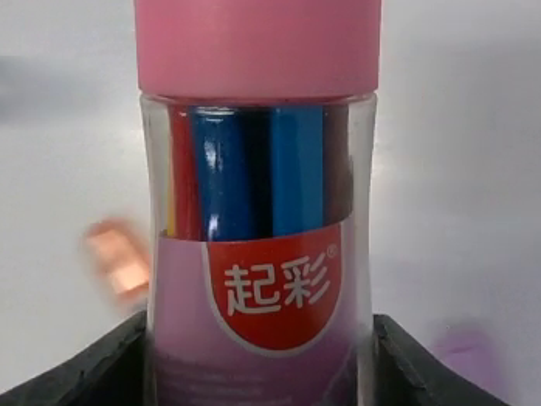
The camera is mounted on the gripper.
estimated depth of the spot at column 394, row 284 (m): 0.24
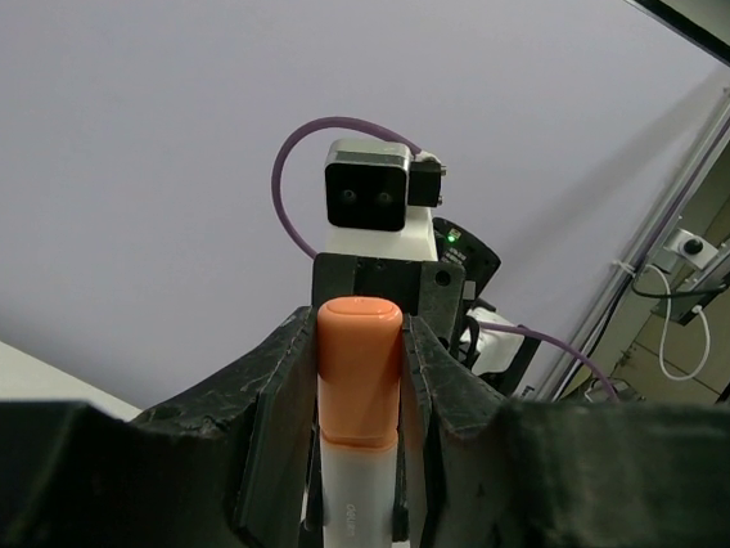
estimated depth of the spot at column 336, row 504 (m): 0.15
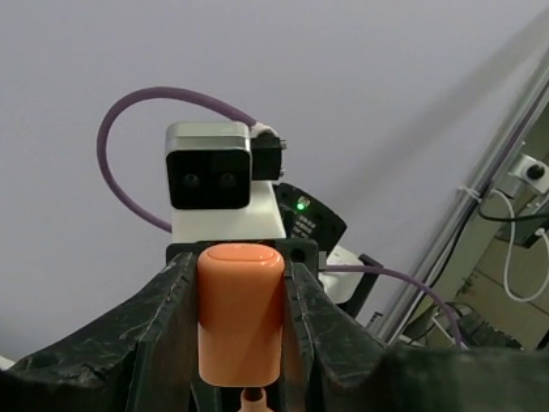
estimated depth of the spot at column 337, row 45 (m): 0.74
